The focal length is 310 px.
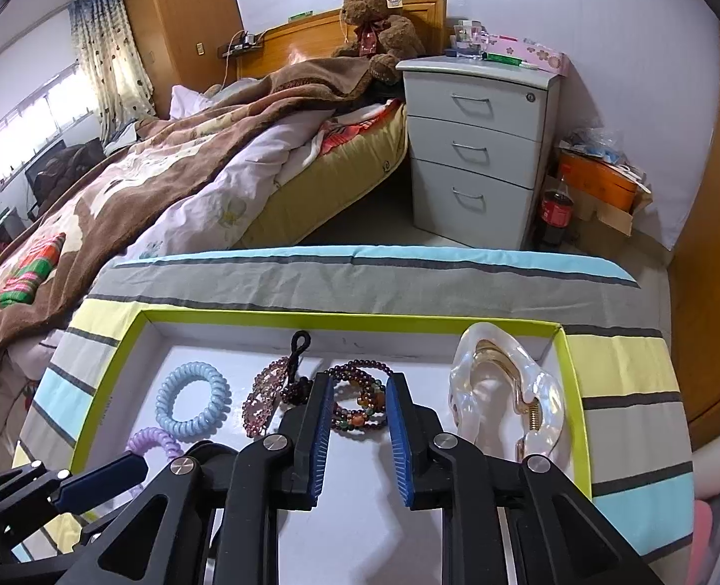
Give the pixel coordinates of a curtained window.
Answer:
(44, 120)

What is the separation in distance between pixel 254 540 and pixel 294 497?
0.02 m

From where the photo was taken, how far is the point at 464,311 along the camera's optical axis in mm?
191

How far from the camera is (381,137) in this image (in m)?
0.78

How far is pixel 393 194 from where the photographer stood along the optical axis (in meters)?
1.18

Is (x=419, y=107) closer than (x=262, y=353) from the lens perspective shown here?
No

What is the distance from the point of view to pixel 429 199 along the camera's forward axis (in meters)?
0.94

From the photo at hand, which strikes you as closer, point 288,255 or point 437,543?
point 437,543

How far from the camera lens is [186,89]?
1.35m

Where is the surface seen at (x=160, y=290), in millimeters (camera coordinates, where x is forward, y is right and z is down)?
(249, -189, -4)

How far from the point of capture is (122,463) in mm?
99

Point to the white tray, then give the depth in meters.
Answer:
(359, 520), 0.115 meters

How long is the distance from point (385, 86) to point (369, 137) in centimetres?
22.8

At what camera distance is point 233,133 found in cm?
71.8

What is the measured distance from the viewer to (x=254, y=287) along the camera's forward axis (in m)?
0.23

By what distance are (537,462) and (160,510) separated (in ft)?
0.32

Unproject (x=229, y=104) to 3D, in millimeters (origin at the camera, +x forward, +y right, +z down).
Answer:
(984, -515, -758)

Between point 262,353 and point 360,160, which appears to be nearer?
point 262,353

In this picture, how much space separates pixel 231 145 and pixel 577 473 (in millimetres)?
782
